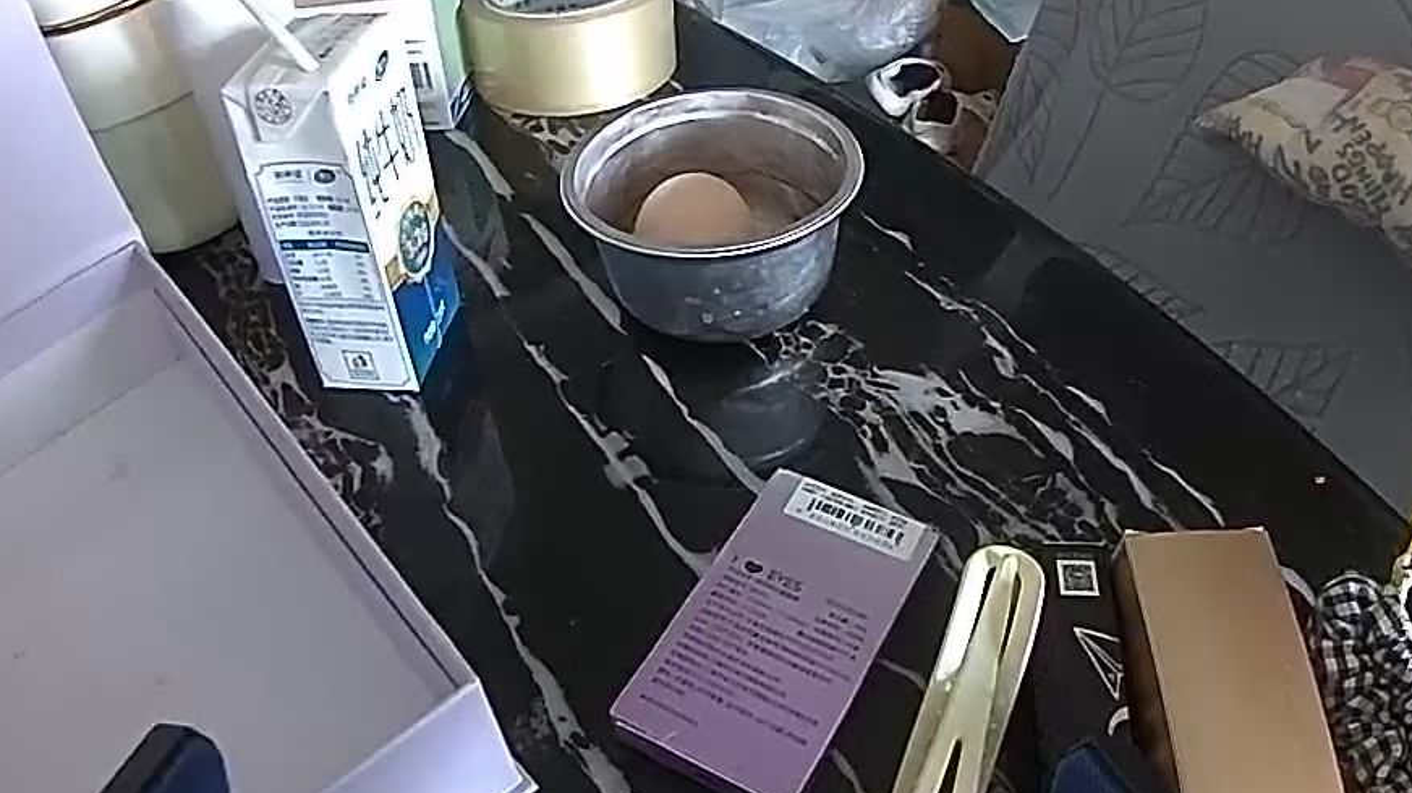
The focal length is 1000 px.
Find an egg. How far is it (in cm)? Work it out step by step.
Location: (714, 207)
Opposite edges: (638, 210), (752, 210)
Span in the image = 752 − 638 = 114 px
Actual span ≈ 3.9 cm
Distance = focal length × actual span / span in the image = 1000 × 3.9 / 114 = 34.2 cm
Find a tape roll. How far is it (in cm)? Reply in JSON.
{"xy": [567, 31], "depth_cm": 41.6}
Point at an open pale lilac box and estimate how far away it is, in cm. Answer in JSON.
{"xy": [51, 646], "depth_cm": 26.9}
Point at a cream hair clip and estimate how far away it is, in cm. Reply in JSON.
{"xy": [939, 776], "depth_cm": 21.1}
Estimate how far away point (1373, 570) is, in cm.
25.2
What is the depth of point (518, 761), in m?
0.243
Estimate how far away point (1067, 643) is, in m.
0.224
